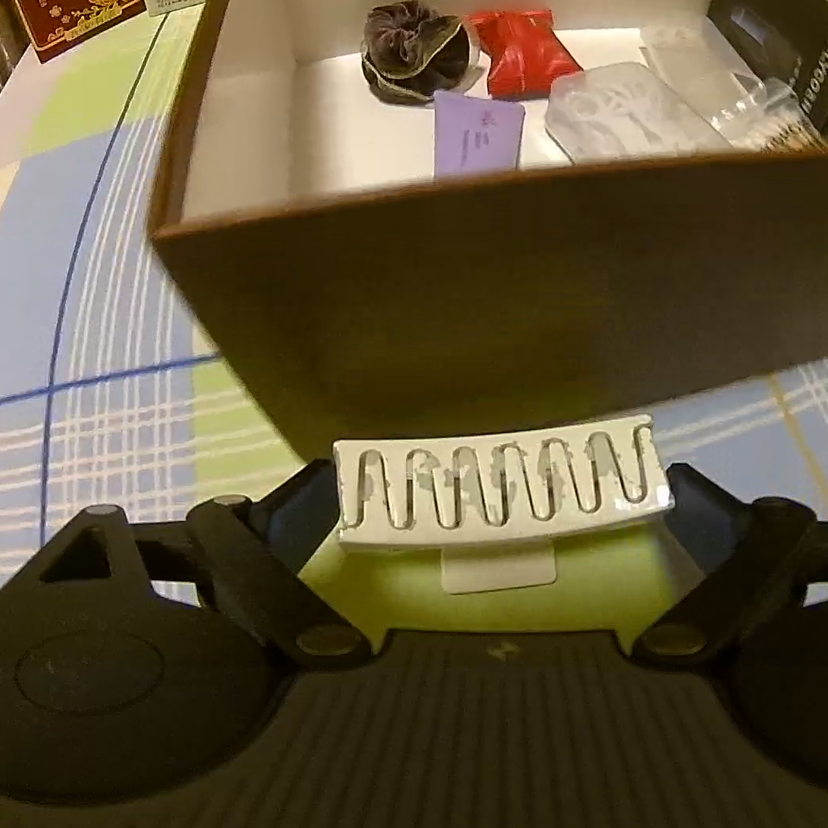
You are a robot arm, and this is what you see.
Query: Someone wants to drag the brown box located at 593,283 to the dark scrunchie. Do they drag it right or left in the picture?
Result: left
Query: Which horizontal direction does the black carton located at 807,35 take toward the dark scrunchie in this image, right or left?
Result: left
Query: I need the purple tube at the black carton located at 807,35. Do I move it left or right in the picture?
Result: right
Query: Relative to the purple tube, is the brown box located at 593,283 closer to or farther from the camera?
Result: closer
